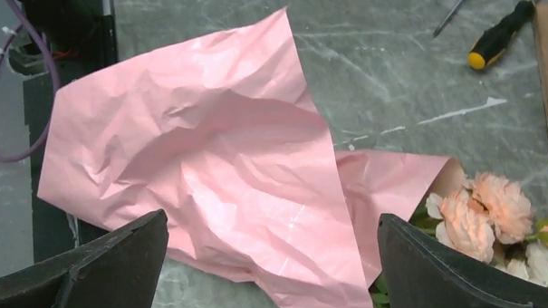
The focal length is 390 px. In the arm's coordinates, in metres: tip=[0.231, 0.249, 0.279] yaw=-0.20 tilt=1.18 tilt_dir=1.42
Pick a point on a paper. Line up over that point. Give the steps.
Paper: pixel (188, 135)
Spot straight below the gripper: (306, 260)
Error right in the picture ≈ -0.098 m
Error up in the picture ≈ 0.104 m
Picture right, in the arm's axes = (cos(yaw), sin(yaw)) = (cos(-0.20), sin(-0.20)) = (0.980, -0.199)
Picture up, in the arm's axes = (-sin(yaw), cos(yaw)) = (0.199, 0.980)
Move = error right × picture right + error up × picture up = -0.098 × (0.980, -0.199) + 0.104 × (0.199, 0.980) = (-0.075, 0.121) m
New position = tip + move = (0.231, 0.249) + (-0.075, 0.121) = (0.156, 0.370) m
Length of the move = √((-0.075)² + 0.121²) = 0.142 m
Lined up to begin with (within 0.02 m)? 0.142 ≥ 0.02, so no
